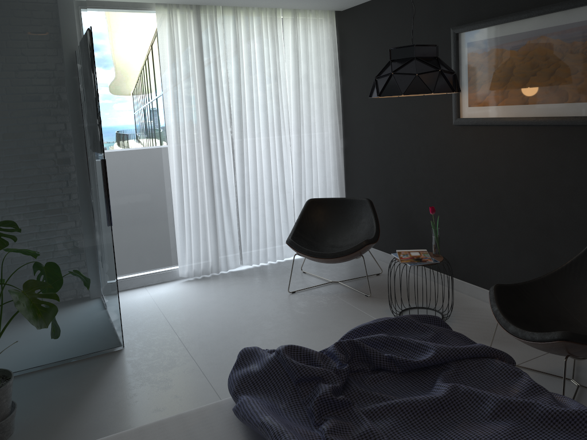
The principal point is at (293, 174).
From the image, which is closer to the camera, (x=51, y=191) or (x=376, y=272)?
(x=51, y=191)

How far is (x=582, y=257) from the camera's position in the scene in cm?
290

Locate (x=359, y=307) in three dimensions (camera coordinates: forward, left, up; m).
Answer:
(3.85, -0.50, -1.01)

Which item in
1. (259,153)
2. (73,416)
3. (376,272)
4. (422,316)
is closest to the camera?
(422,316)

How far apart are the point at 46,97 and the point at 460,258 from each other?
3172mm

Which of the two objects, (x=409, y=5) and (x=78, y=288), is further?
(x=409, y=5)

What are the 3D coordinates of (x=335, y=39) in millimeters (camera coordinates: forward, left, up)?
(5191, -432, 1391)

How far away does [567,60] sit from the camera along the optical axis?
3.03 meters

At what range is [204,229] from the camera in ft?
15.5

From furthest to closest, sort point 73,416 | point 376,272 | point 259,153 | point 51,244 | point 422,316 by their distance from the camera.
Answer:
point 259,153 > point 376,272 > point 51,244 > point 73,416 > point 422,316

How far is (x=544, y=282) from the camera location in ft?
9.65

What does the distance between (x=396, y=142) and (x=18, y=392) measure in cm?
338

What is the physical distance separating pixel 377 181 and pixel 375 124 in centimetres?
55

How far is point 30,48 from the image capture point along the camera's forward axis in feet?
9.78

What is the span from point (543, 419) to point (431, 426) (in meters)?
0.33

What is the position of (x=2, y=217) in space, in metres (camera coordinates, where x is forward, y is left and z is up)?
(2.99, 1.72, -0.26)

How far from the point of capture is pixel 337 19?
5.21 m

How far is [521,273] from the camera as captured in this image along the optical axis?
350 cm

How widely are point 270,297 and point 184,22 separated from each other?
249 cm

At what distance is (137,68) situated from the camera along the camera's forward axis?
4470 millimetres

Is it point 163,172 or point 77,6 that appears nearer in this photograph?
point 77,6

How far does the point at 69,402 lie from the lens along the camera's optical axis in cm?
277

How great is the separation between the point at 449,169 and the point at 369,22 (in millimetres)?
1640
